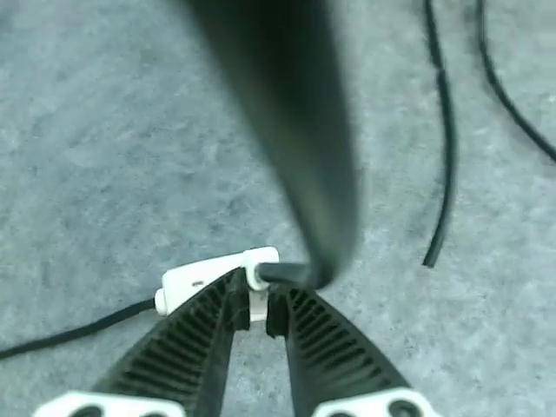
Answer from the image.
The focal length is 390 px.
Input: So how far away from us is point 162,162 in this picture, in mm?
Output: It's roughly 198 mm from the lens.
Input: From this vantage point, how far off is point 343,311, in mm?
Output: Looks like 183 mm.
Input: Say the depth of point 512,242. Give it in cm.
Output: Roughly 17.5 cm from the viewpoint.
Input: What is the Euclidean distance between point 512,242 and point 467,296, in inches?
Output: About 1.2 in.
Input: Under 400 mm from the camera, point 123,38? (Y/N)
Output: Y
